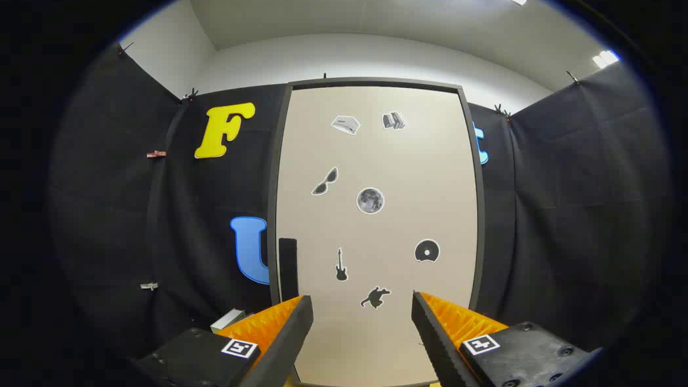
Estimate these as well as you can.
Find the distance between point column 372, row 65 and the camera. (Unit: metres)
1.062m.
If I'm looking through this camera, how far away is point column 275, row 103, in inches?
35.3in.
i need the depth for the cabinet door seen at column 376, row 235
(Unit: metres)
0.285m.
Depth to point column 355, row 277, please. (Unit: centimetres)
27.3cm.
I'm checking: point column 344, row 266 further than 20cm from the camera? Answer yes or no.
Yes.
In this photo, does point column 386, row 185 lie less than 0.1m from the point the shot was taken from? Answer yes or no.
No.
